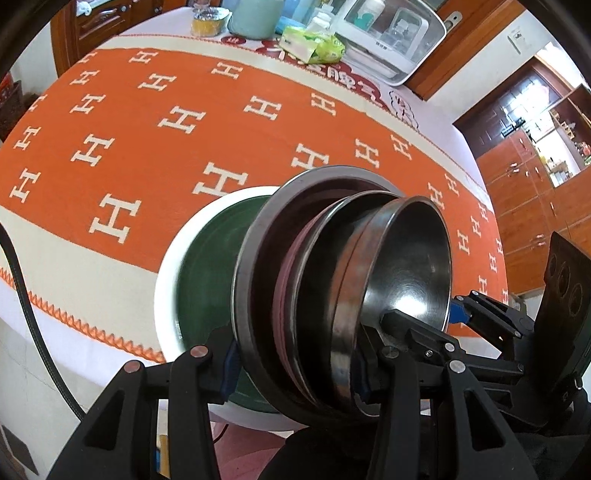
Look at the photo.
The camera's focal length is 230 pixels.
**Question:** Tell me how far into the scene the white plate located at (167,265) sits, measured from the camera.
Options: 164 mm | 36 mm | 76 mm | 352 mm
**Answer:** 164 mm

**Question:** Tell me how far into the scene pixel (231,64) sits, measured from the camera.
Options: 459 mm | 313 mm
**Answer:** 313 mm

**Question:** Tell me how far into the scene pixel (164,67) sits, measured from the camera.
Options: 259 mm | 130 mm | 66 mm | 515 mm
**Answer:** 259 mm

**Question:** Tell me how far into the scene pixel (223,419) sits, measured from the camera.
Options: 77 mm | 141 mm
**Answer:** 141 mm

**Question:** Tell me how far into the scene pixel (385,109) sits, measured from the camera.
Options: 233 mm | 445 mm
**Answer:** 445 mm

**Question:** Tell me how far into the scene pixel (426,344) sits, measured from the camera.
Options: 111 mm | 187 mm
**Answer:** 111 mm

